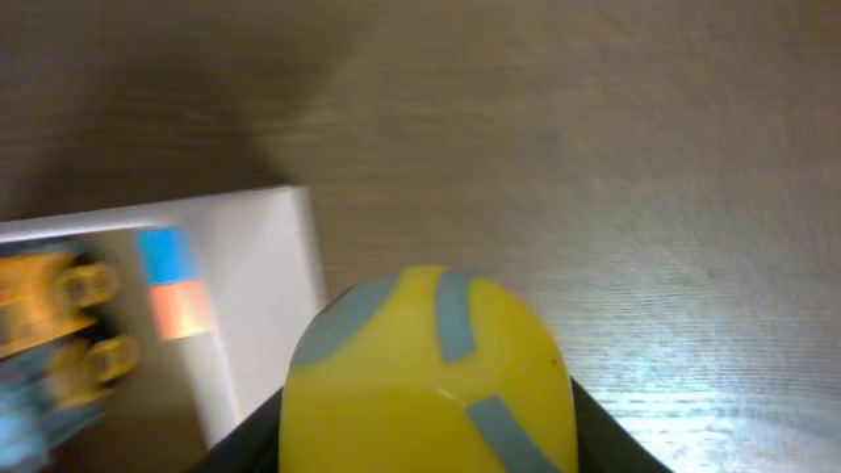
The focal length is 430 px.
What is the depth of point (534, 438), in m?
0.060
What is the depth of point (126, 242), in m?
0.228
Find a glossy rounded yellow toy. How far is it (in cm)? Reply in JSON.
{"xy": [427, 389], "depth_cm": 6.1}
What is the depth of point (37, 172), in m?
0.226
